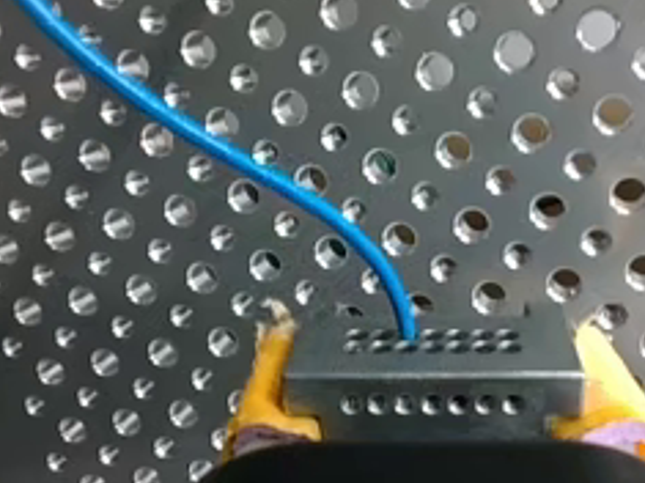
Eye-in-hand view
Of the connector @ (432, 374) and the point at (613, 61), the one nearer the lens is the connector @ (432, 374).
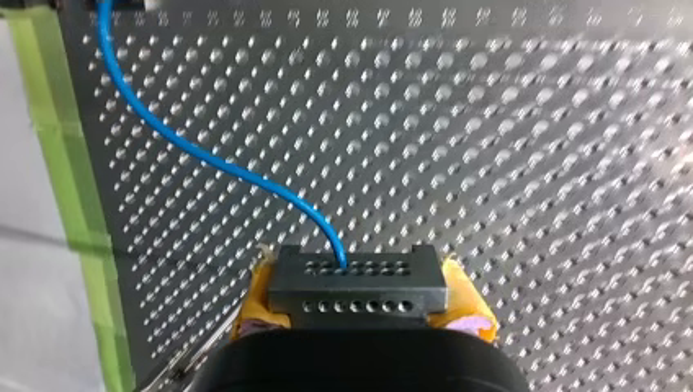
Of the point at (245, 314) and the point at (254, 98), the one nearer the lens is the point at (245, 314).
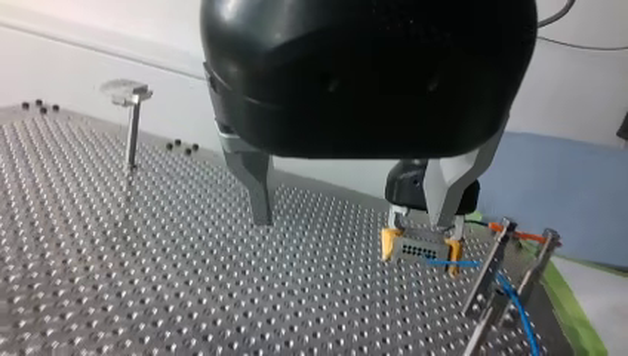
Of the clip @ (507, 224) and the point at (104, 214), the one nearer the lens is the clip @ (507, 224).
